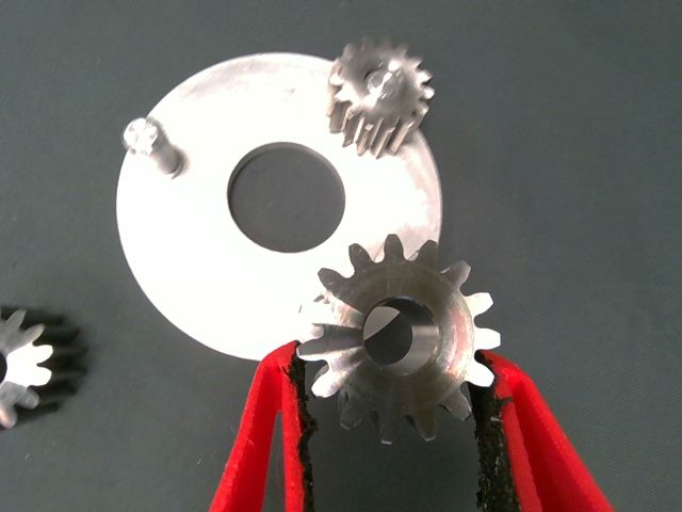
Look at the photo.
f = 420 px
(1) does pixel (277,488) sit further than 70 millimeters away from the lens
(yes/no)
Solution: yes
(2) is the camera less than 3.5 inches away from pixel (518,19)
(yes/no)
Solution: no
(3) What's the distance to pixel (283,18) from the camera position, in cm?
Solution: Pixel (283,18) sits about 19.8 centimeters away.
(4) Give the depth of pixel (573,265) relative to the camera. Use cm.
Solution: About 19.5 centimeters from the camera.
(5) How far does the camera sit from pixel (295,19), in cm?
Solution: Close to 19.9 centimeters.
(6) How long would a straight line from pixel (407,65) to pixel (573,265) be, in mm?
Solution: Estimated: 119 millimeters.
